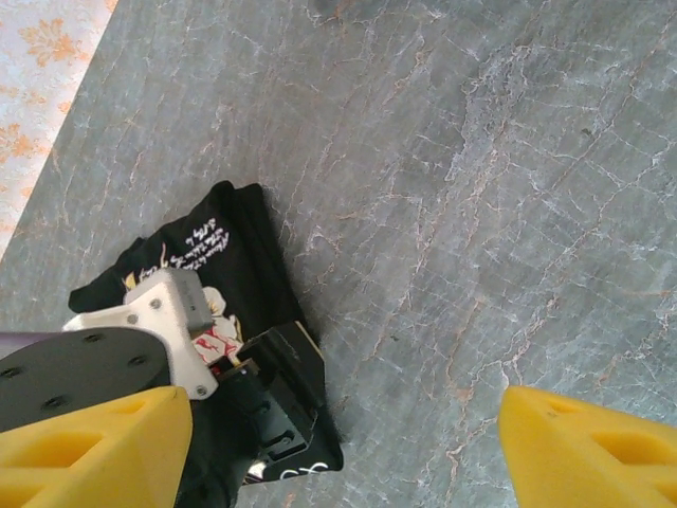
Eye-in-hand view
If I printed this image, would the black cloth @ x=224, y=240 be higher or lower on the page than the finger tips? higher
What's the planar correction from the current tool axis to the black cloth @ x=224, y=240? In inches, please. left: 3.7 in, down: 2.6 in
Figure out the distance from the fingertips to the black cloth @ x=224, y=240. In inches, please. 10.2 in
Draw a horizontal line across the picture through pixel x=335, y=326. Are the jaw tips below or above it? below
